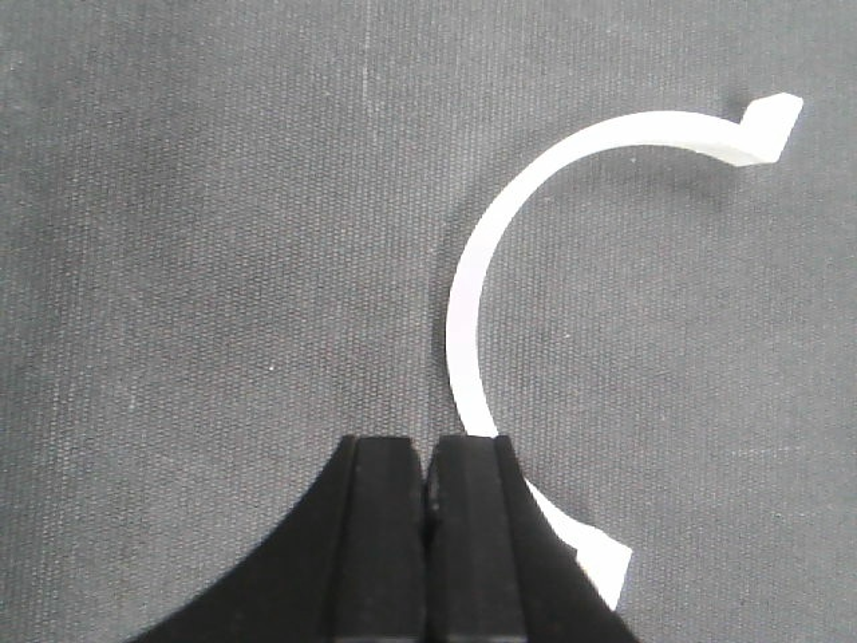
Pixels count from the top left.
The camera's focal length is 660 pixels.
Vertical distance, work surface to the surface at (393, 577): 16.5 centimeters.
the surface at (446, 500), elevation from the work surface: 15.3 centimeters.
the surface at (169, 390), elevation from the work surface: 0.0 centimeters.
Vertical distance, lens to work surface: 24.0 centimeters.
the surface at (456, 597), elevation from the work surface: 17.0 centimeters.
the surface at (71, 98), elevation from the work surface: 0.0 centimeters.
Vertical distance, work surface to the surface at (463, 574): 16.6 centimeters.
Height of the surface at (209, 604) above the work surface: 16.8 centimeters.
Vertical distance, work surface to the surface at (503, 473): 14.7 centimeters.
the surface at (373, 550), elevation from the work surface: 16.1 centimeters.
